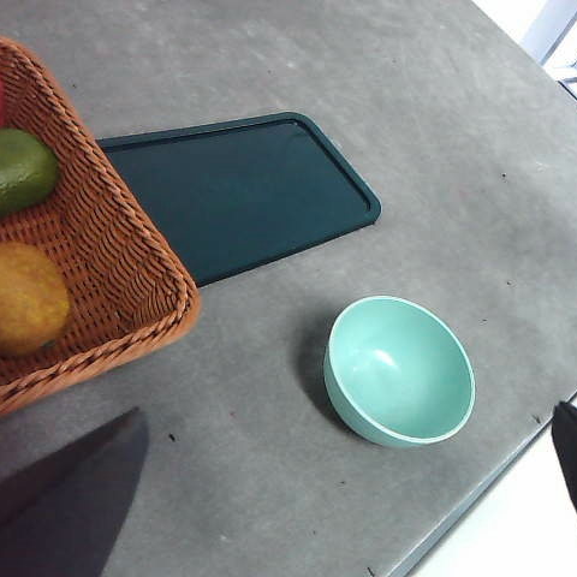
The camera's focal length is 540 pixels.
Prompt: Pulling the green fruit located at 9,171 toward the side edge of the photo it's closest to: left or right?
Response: left

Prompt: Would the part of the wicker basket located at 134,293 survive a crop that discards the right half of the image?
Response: yes

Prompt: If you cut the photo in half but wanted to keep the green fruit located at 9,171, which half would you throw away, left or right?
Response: right

